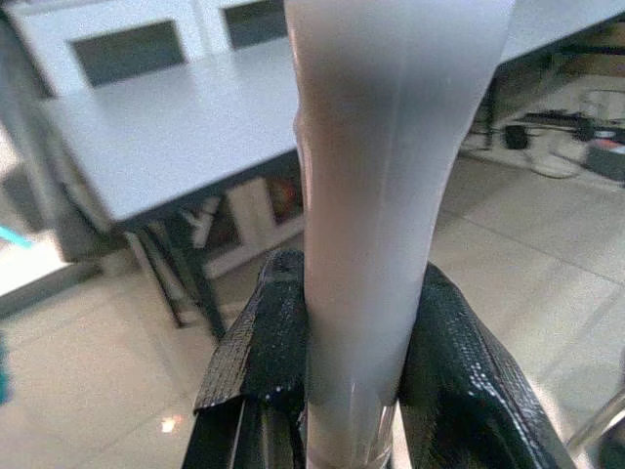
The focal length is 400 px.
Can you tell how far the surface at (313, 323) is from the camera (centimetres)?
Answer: 7.1 centimeters
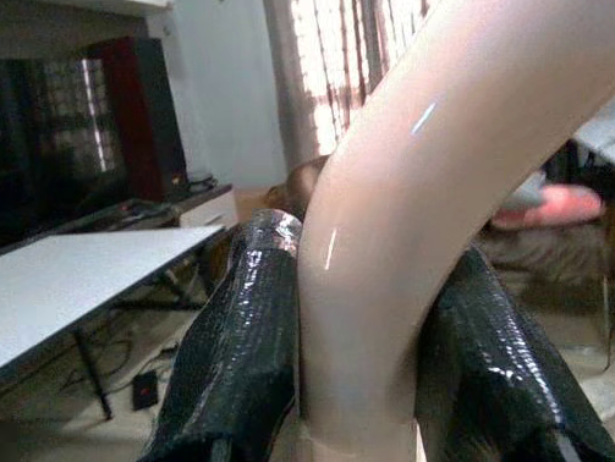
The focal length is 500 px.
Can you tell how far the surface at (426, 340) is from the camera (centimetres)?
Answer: 7.0 centimeters
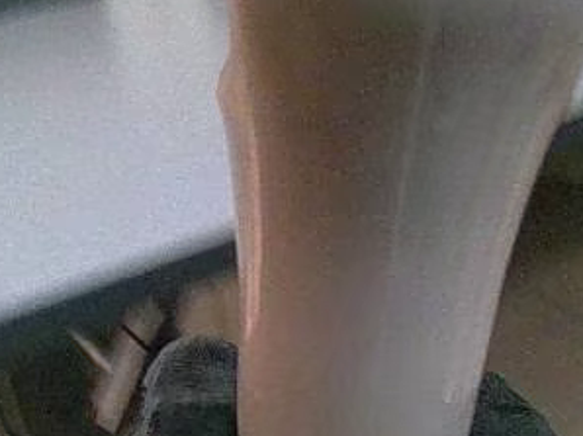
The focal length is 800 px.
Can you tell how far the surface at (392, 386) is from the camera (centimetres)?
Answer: 6.0 centimeters
